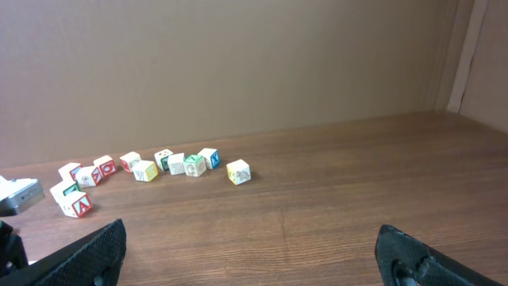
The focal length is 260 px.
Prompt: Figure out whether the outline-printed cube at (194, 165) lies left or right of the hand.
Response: Left!

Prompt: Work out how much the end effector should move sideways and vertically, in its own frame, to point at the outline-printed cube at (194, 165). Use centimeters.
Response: Go 10.8cm to the left and 16.8cm down.

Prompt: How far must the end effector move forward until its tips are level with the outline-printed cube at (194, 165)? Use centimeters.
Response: 34.8cm from the fingertips.

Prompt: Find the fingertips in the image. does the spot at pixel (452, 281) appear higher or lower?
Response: In the image, the spot at pixel (452, 281) appears lower than the fingertips.

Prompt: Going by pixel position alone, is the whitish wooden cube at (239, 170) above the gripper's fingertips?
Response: Yes.

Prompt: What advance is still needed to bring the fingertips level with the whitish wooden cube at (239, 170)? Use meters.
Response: 0.313m along the approach axis.

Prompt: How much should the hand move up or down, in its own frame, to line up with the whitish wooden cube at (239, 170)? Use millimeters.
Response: Shift 157mm down.

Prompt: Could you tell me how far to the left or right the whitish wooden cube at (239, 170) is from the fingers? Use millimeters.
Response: Something like 23mm to the left.

